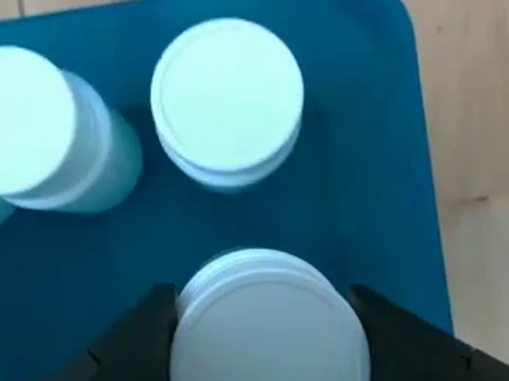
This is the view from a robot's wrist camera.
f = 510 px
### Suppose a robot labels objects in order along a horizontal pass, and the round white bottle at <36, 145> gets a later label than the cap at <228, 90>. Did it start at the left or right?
right

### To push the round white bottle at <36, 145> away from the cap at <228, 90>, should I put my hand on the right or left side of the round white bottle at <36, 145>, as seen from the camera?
right

